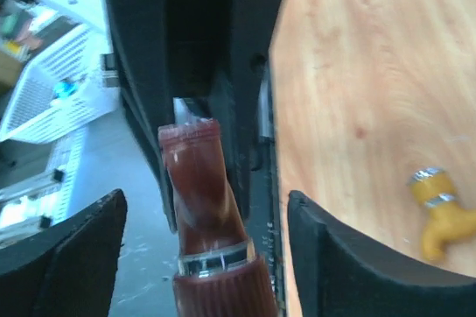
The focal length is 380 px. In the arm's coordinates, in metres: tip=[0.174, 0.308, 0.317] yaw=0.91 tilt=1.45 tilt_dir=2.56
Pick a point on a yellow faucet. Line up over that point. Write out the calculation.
Yellow faucet: pixel (457, 222)
Where the gripper would land: (385, 311)
Gap right in the image ~ 0.085 m
Gap up in the image ~ 0.066 m
Image right, in the arm's axes = (cos(yaw), sin(yaw)) = (cos(0.91), sin(0.91)) = (0.614, 0.790)
Image up, in the arm's axes = (-sin(yaw), cos(yaw)) = (-0.790, 0.614)
Move = gap right * image right + gap up * image up = 0.085 * (0.614, 0.790) + 0.066 * (-0.790, 0.614) = (0.000, 0.108) m
Goal = tip + move = (0.174, 0.308) + (0.000, 0.108) = (0.174, 0.416) m
Length of the move = sqrt(0.000**2 + 0.108**2) = 0.108 m
Lined up to begin with (within 0.02 m)? 0.108 >= 0.02, so no
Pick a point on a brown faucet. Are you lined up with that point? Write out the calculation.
Brown faucet: pixel (225, 299)
Where the gripper would land: (385, 311)
Gap right in the image ~ 0.009 m, after correcting for the viewing angle (in raw pixels, the point is left of the landing spot)
Gap up in the image ~ -0.038 m, after correcting for the viewing angle (in raw pixels, the point is above the landing spot)
Image right, in the arm's axes = (cos(yaw), sin(yaw)) = (cos(0.91), sin(0.91)) = (0.614, 0.790)
Image up, in the arm's axes = (-sin(yaw), cos(yaw)) = (-0.790, 0.614)
Move = gap right * image right + gap up * image up = 0.009 * (0.614, 0.790) + (-0.038) * (-0.790, 0.614) = (0.036, -0.016) m
Goal = tip + move = (0.174, 0.308) + (0.036, -0.016) = (0.210, 0.292) m
Length of the move = sqrt(0.036**2 + (-0.016)**2) = 0.039 m
Lined up (within 0.02 m)? 0.039 >= 0.02, so no
